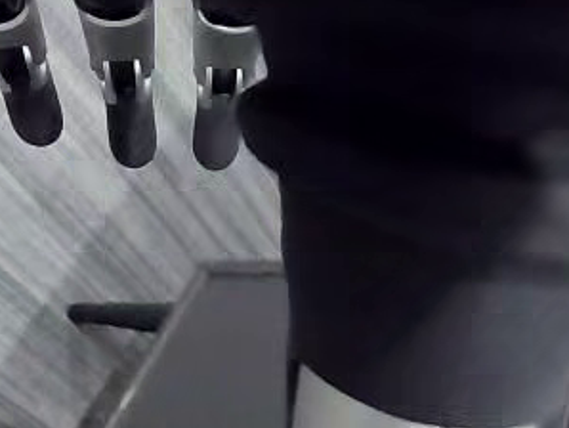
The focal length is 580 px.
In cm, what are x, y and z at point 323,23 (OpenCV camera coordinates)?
(0.4, -1.9, 6.0)

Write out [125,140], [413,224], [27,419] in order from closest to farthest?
[413,224] → [125,140] → [27,419]

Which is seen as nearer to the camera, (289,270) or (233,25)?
(289,270)

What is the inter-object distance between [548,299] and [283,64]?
0.123 feet

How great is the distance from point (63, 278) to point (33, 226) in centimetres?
7.5

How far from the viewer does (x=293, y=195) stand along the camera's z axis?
7.1cm

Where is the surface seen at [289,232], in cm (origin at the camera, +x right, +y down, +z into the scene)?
(0.0, 0.2, 7.6)

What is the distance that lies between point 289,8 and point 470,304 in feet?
0.119

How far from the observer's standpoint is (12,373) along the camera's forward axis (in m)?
0.645

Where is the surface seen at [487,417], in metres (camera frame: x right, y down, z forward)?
(0.023, 0.023, 0.067)

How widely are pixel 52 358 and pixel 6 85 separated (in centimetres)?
60.5

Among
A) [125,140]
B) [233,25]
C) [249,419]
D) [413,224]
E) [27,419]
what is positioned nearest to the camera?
[413,224]

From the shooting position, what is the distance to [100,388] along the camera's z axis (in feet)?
2.397

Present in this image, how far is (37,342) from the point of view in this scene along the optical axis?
0.669 metres

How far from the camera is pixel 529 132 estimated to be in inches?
2.18

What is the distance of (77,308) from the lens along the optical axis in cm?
70.4

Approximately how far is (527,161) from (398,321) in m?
0.022

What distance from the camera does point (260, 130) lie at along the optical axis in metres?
0.071

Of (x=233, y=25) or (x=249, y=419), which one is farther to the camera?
(x=249, y=419)

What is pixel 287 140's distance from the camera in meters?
0.067

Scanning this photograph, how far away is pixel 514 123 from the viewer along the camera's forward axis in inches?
2.18

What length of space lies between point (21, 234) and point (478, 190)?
687 millimetres
